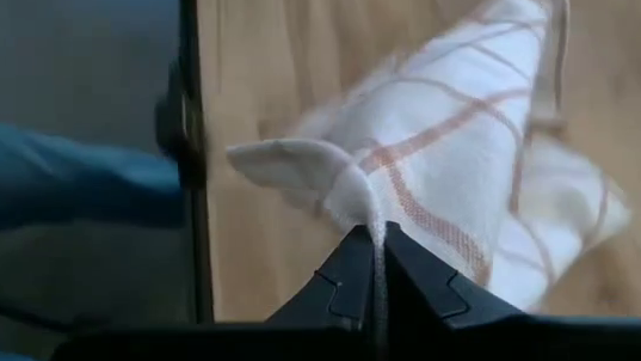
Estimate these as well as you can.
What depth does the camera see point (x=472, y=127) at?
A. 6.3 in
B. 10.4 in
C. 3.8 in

A

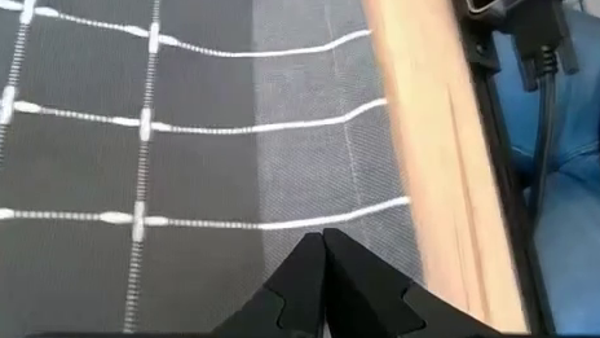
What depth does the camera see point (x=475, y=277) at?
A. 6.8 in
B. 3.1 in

A

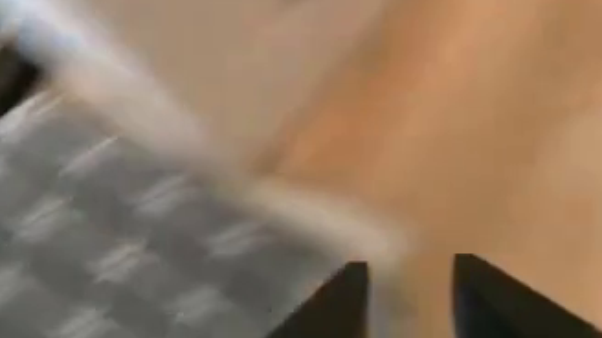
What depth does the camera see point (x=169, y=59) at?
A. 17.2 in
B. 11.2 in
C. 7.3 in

C

